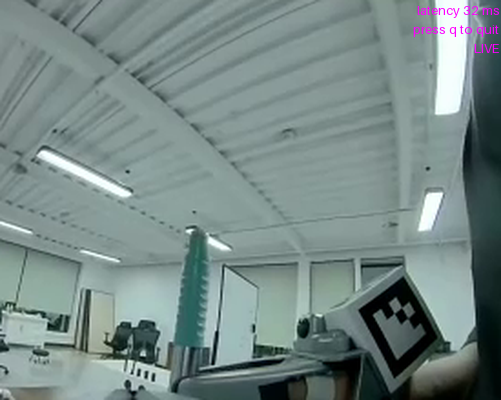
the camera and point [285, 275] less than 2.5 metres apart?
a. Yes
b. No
b.
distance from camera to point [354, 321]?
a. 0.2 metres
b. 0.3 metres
a.
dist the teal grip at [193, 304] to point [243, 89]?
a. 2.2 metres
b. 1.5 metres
a.
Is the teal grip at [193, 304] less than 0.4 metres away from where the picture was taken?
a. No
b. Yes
b.
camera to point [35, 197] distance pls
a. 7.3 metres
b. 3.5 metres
b.
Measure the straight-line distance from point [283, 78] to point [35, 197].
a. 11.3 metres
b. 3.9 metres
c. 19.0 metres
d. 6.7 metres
b.
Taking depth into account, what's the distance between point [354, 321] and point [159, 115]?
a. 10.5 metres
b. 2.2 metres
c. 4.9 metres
b.
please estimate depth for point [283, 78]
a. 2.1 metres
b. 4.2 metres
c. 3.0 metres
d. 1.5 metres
a.
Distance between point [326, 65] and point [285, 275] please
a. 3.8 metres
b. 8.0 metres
a.
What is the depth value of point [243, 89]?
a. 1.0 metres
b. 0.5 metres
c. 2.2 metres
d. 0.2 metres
c.
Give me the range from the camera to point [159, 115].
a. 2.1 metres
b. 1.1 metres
a.
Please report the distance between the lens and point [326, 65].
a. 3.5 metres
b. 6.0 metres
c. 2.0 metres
c.
